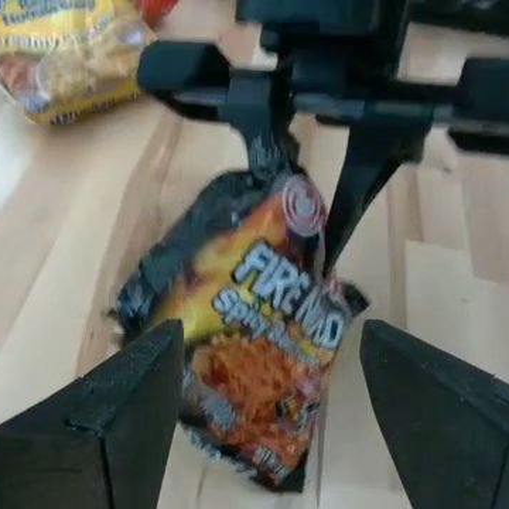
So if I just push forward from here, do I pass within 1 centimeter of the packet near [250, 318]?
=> No.
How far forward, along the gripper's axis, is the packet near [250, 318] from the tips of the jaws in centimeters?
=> 5.3
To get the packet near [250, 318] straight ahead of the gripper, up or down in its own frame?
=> down
